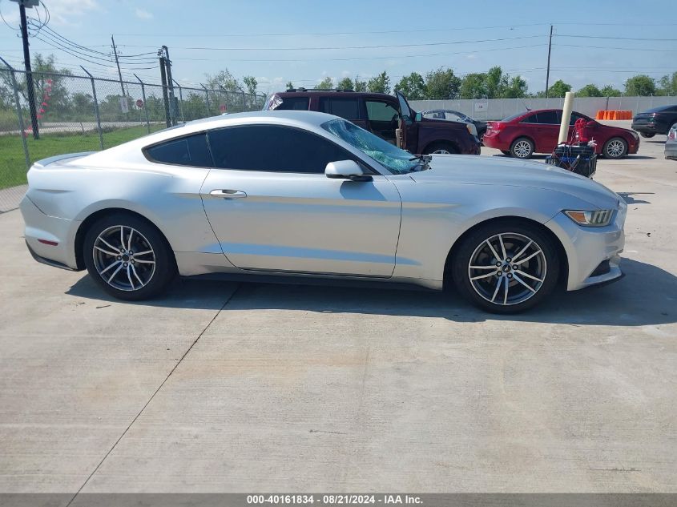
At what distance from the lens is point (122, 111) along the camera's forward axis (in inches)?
666

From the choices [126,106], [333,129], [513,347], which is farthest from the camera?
[126,106]

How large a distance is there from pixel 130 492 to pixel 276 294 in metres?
2.56

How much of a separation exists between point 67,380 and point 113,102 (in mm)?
15307

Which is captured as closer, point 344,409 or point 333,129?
point 344,409

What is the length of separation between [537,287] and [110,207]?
343 cm

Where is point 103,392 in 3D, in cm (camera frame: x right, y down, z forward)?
(-140, 83, 340)

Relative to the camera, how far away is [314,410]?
3.16 metres

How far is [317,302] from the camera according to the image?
4738 millimetres

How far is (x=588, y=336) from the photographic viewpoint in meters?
4.01

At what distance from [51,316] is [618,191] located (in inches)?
367

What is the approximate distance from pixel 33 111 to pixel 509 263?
1542 centimetres

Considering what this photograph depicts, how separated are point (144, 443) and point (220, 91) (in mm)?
19778

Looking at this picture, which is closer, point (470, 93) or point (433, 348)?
point (433, 348)

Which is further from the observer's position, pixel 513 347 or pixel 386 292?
pixel 386 292

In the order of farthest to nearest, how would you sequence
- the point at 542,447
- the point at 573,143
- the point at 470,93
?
the point at 470,93 > the point at 573,143 > the point at 542,447

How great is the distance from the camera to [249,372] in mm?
3580

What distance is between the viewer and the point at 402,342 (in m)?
3.96

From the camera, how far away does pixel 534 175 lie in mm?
4516

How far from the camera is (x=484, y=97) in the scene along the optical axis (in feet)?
241

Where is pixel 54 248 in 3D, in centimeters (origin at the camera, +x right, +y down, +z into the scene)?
(-241, -4, 482)

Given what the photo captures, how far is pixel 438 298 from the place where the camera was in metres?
4.76

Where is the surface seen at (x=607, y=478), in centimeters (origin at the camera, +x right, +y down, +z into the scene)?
(122, 102, 258)
